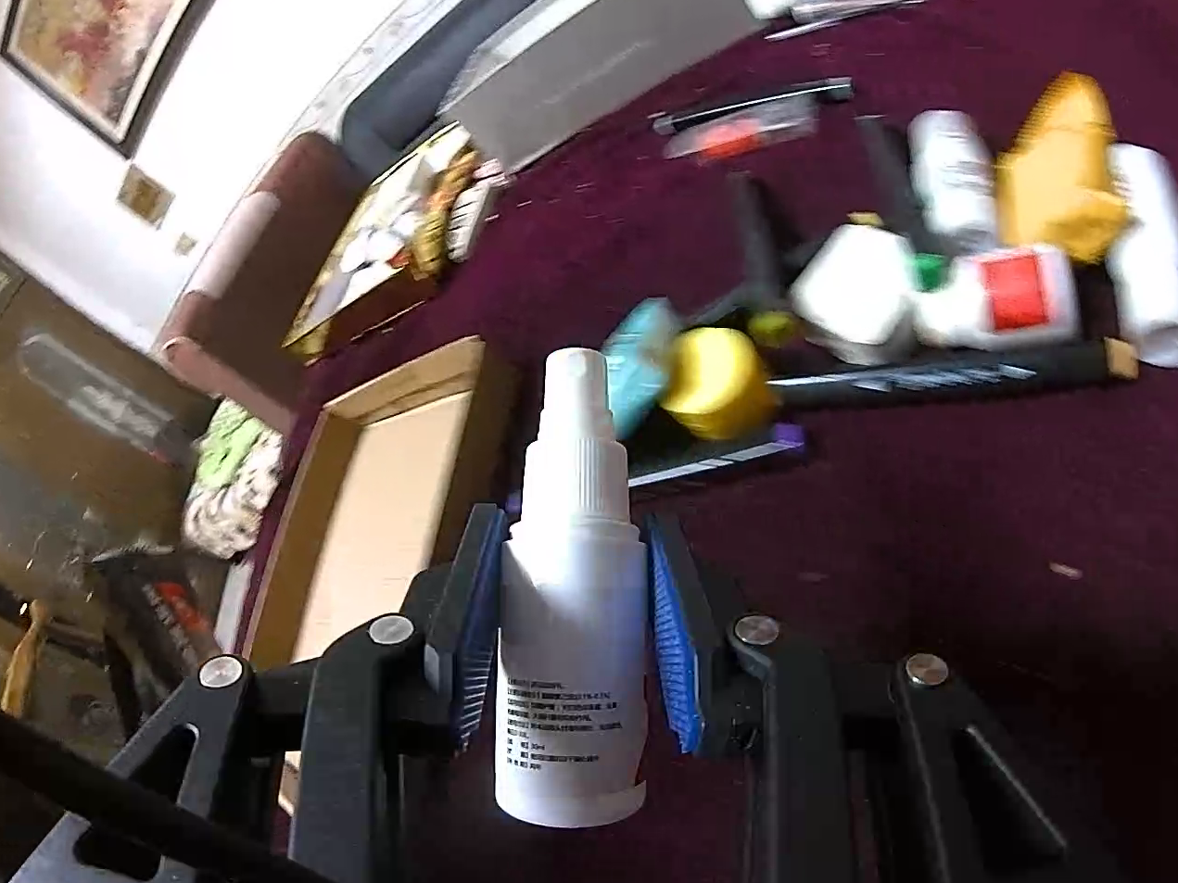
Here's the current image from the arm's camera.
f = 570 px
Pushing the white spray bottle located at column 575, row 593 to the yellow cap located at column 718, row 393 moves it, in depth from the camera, farther
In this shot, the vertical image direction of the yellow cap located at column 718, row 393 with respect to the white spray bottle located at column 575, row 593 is up.
